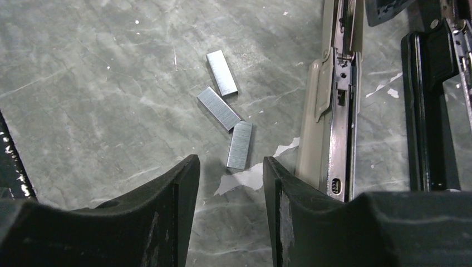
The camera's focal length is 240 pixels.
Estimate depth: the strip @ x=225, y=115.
I'd say 16.8cm.
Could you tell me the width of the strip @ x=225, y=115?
Roughly 1.2cm.
